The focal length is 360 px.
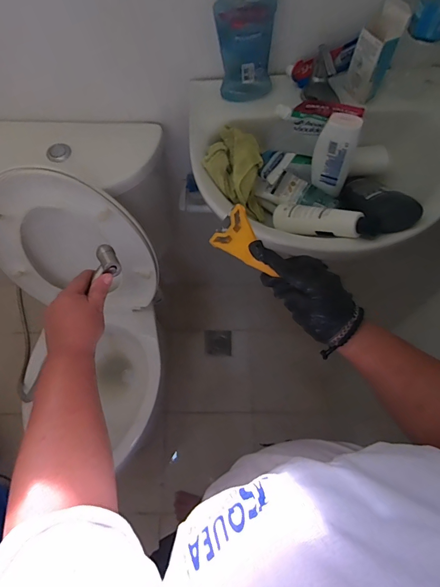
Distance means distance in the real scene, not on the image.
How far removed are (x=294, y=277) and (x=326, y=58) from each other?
1.345 feet

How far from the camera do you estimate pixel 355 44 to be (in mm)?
604

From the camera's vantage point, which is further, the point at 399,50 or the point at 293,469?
the point at 399,50

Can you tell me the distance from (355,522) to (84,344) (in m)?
0.299

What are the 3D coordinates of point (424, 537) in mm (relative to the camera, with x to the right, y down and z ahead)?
(111, 132, 194)

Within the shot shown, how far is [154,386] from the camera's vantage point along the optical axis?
0.928 metres

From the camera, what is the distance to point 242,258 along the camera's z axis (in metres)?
0.431

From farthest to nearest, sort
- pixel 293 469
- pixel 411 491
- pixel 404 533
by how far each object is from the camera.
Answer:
1. pixel 293 469
2. pixel 411 491
3. pixel 404 533

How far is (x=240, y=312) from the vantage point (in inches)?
51.76

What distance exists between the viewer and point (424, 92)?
64.4 cm

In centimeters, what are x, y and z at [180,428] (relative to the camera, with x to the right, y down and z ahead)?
(-13.5, 46.4, 122.7)

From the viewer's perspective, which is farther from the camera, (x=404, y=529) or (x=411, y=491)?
(x=411, y=491)

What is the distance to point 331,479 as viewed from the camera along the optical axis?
10.16 inches

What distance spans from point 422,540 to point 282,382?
114.2cm

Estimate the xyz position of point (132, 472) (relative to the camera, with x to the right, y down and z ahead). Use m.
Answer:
(-0.253, 0.518, 1.035)

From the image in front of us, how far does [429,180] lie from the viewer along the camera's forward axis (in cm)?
60.5

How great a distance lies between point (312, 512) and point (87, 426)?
0.222 m

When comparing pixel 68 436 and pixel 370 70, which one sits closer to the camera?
pixel 68 436

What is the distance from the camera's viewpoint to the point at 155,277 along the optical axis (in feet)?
2.835

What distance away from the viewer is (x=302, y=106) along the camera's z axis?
0.556 meters

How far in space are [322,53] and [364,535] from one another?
663 mm

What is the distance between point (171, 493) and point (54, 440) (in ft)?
3.127

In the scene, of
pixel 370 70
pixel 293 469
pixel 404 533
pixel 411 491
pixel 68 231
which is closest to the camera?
pixel 404 533
